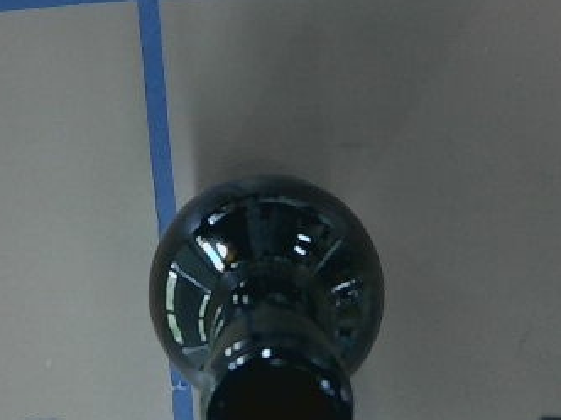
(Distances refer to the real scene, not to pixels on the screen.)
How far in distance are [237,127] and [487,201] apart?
0.128 meters

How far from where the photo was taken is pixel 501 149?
388 mm

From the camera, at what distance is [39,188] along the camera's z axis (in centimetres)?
38.3

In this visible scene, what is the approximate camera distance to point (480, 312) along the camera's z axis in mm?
397

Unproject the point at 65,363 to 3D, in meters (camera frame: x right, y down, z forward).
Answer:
(-0.108, 0.077, 0.394)

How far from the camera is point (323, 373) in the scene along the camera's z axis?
142mm

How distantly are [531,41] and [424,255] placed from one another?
11.6 centimetres

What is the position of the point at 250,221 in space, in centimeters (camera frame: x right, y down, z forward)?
(-0.9, 0.3, 22.7)

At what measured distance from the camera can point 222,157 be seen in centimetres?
38.4

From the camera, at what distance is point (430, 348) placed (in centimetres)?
39.8

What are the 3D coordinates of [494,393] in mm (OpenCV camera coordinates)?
(105, 91, 401)

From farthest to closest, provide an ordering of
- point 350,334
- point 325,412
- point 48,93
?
1. point 48,93
2. point 350,334
3. point 325,412

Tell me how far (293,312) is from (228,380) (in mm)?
21

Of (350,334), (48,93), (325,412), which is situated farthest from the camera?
(48,93)

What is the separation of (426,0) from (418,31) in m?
0.015

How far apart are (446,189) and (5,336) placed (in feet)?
0.760

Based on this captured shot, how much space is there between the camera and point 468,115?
38.5cm

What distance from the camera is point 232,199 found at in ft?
0.758

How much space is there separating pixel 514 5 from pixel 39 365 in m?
0.294

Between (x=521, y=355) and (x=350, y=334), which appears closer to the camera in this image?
(x=350, y=334)

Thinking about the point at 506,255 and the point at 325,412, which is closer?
the point at 325,412

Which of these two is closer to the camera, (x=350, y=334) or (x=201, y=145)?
(x=350, y=334)

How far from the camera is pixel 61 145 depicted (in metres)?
0.381
